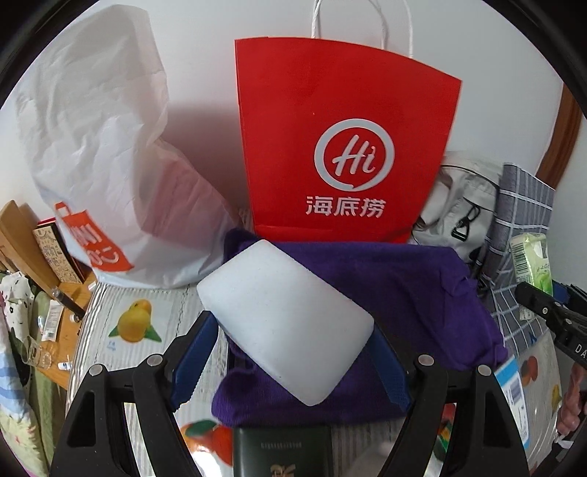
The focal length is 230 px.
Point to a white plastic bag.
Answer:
(103, 154)

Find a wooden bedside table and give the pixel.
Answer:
(62, 330)

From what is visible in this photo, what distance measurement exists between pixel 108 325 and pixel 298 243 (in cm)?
29.6

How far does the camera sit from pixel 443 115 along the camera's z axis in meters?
0.162

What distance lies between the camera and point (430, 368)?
0.200ft

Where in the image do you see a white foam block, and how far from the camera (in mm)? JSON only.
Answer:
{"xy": [284, 323], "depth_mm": 90}

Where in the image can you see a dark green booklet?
(283,453)

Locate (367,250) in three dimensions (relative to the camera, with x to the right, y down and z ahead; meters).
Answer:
(0.104, -0.006, 0.293)

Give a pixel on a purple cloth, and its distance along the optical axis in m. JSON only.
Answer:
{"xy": [422, 294], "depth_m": 0.279}

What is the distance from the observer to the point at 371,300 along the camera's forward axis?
0.903 ft

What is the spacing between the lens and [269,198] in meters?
0.253

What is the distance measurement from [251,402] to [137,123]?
0.255 meters

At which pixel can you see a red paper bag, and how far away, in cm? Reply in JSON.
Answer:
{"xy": [345, 147], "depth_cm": 20.0}

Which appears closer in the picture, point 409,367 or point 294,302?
point 409,367

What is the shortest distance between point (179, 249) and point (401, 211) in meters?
0.267

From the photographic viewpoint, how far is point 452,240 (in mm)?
288

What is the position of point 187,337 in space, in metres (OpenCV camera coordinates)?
(-0.042, 0.034, 0.081)

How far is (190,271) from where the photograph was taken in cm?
25.5

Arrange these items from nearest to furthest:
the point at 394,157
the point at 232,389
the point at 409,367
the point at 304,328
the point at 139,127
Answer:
the point at 409,367 → the point at 304,328 → the point at 139,127 → the point at 232,389 → the point at 394,157

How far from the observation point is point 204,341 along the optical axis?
8.7cm

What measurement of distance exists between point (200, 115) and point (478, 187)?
412 millimetres

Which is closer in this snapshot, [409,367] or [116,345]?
[409,367]

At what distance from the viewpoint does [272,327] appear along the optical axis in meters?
0.090
